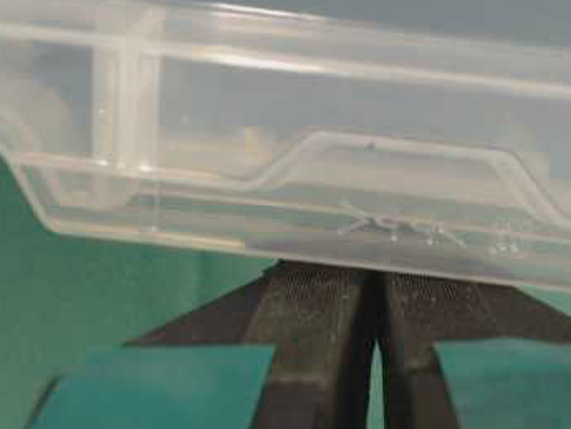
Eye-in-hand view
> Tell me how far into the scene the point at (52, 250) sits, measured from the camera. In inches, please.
The camera is 12.0 inches from the point at (52, 250).
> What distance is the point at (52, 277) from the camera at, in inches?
Close to 12.1 inches.
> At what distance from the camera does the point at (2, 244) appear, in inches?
Approximately 12.0 inches.
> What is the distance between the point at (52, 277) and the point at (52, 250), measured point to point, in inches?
Approximately 0.3 inches.
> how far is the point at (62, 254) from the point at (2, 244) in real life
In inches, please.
Somewhere around 0.7 inches.
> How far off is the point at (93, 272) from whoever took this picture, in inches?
It's 12.0 inches away.
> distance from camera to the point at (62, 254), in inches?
Estimated at 12.0 inches.
